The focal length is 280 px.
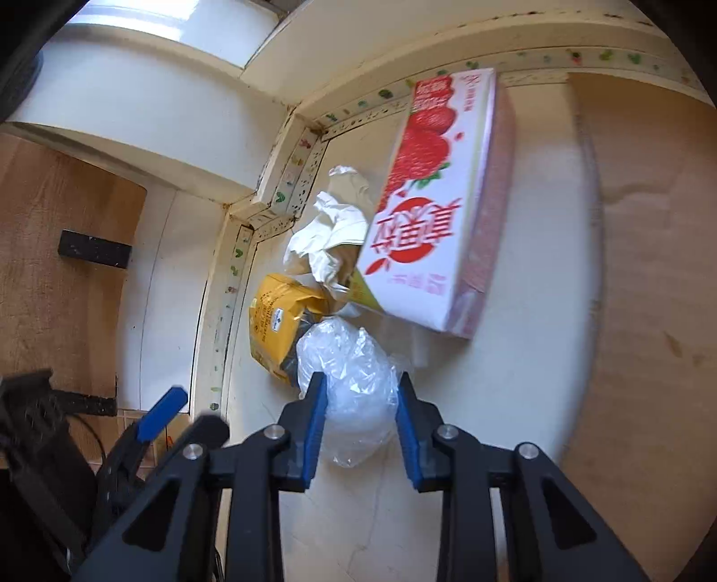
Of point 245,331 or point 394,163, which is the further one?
point 245,331

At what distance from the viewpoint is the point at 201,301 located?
0.938 feet

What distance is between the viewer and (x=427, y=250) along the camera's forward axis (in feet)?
0.33

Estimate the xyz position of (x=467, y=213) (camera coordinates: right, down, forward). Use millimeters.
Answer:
(40, -34, 92)

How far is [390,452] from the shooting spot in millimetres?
138

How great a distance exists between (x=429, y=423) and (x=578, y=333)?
72 mm

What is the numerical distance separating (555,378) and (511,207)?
83 millimetres

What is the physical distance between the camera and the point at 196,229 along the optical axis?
0.876 ft

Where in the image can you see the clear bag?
[350, 371]

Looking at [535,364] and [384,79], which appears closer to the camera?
[535,364]

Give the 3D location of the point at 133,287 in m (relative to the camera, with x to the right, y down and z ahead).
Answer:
(-0.244, -0.021, 0.220)

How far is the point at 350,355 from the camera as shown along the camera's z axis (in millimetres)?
130

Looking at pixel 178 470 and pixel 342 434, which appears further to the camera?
pixel 342 434

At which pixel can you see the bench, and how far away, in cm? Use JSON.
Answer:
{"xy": [515, 381], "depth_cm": 10.2}

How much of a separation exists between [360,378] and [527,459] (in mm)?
79

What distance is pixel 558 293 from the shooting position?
95 millimetres

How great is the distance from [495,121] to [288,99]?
215mm

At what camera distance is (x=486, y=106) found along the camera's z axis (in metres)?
0.09

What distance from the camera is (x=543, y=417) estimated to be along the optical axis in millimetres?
90
